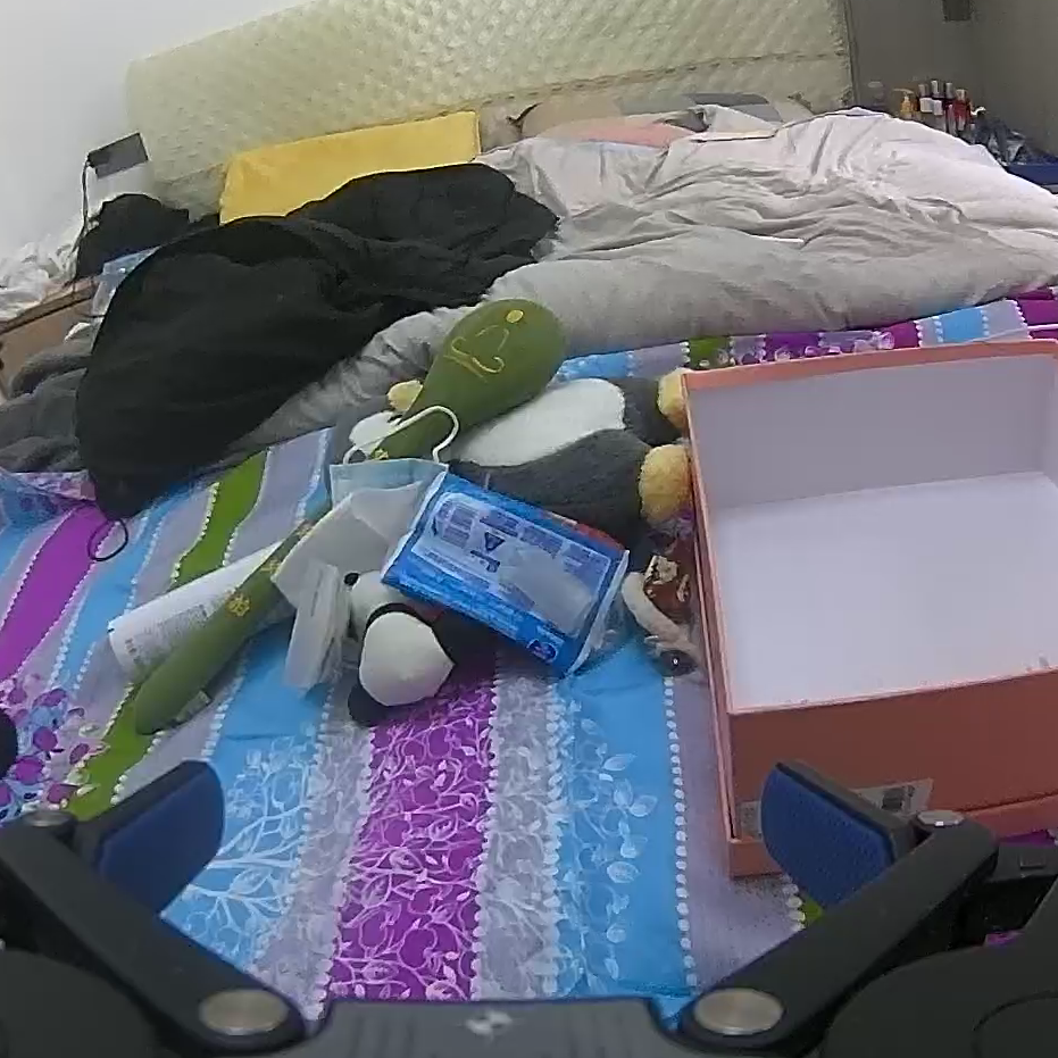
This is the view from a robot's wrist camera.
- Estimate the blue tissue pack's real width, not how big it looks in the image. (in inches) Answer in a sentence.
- That'd be about 3.4 in.
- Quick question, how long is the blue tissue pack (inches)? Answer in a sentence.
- It comes to about 5.6 in.
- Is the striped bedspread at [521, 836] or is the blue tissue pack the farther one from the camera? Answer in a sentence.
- The blue tissue pack is deeper.
